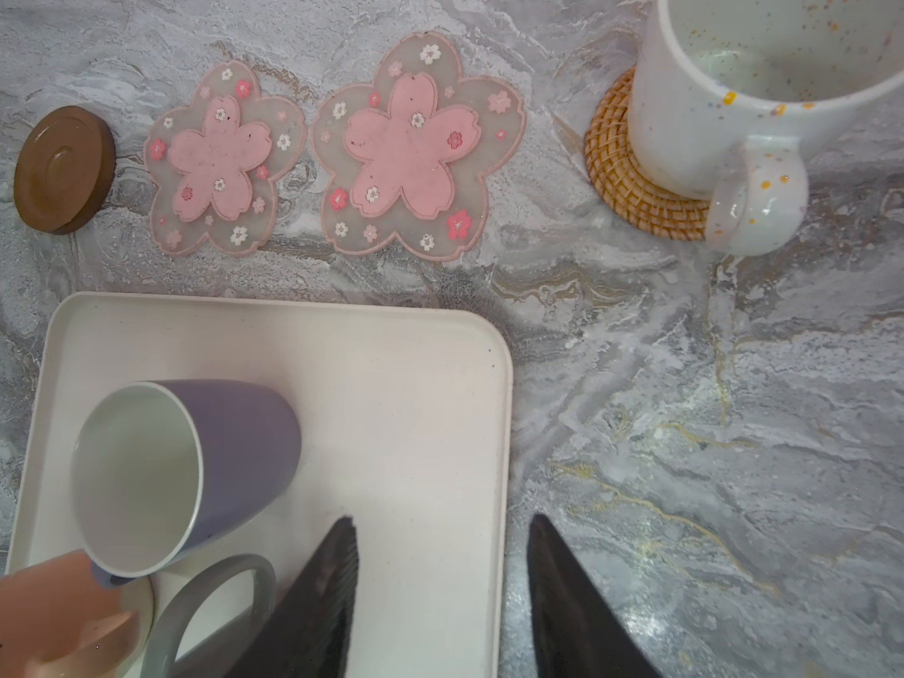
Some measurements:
Query: Does pointing the jaws straight at the rattan coaster near (666, 215) require an upward or a downward shift in the gripper camera image? Reply in plain English.
Result: Nudge it up.
Query: Does pointing the jaws straight at the white speckled mug near (779, 39) require an upward or a downward shift in the gripper camera image? Reply in plain English.
Result: Nudge it up.
Query: Under 0.07 m from my fingertips to the lavender mug near (201, 445)? Answer yes or no.
Result: No.
Query: lateral offset of the white speckled mug near (779, 39) from the gripper fingers? Roughly is fine. Reply in plain English.
Result: It's 0.17 m to the right.
Query: What's the sideways correction so the jaws line up with the rattan coaster near (666, 215)? Roughly is fine. Reply in plain English.
Result: Just about 0.13 m to the right.
